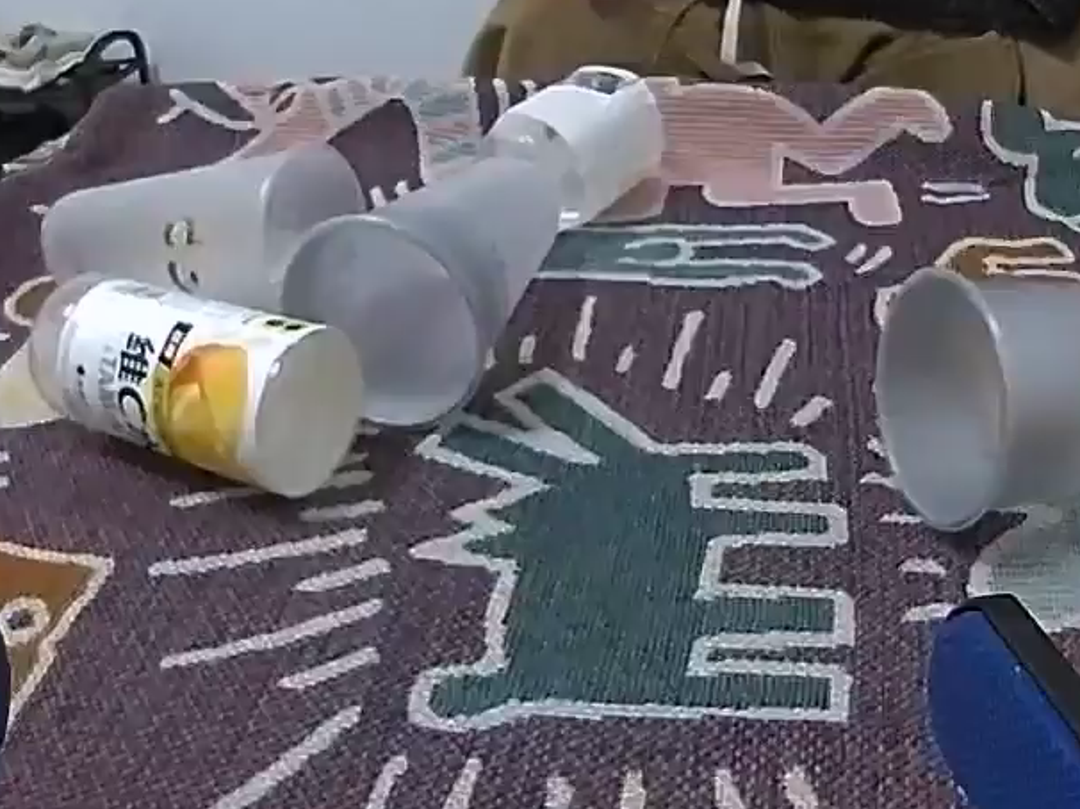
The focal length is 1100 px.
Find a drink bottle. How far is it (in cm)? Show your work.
Location: (205, 385)
Opposite edges: (172, 458), (211, 301)
Size in pixels = sqrt((211 - 172)**2 + (458 - 301)**2) = 162 px
Physical size ~ 5.8 cm
Distance from the camera = focal length * physical size / size in pixels = 1100 * 5.8 / 162 = 39.4 cm
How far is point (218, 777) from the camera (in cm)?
28.3
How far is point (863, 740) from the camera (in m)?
0.274
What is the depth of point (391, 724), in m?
0.298
